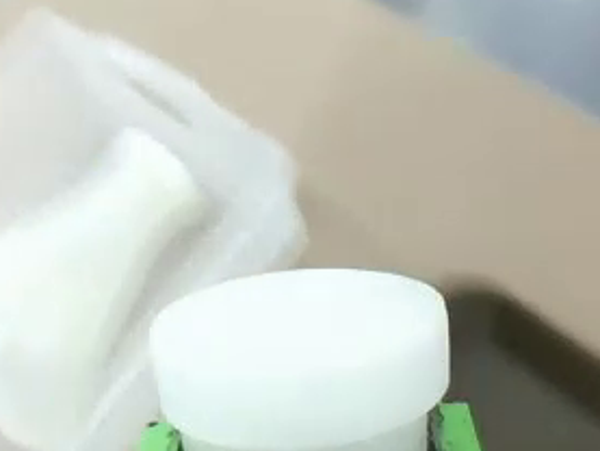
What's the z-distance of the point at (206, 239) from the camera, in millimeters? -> It's about 438 millimeters away.
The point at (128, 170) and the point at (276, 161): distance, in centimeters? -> Around 9.5 centimeters, point to point.
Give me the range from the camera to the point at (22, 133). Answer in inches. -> Looks like 18.7 inches.
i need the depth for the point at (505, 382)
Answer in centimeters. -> Its depth is about 36.5 centimeters.
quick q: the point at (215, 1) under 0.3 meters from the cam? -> no
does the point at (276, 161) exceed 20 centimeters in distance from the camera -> yes
